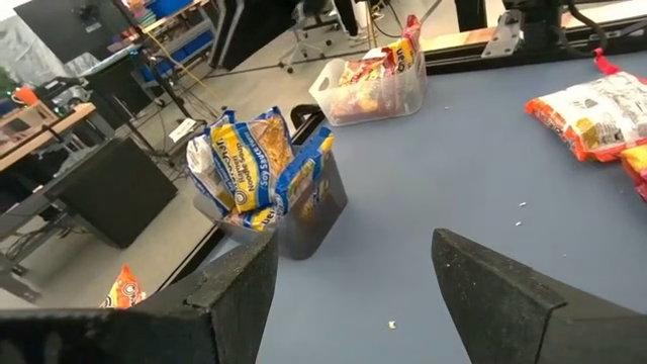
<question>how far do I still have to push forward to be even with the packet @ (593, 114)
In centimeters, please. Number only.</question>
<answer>25.2</answer>
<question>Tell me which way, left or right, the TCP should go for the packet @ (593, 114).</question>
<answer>right</answer>
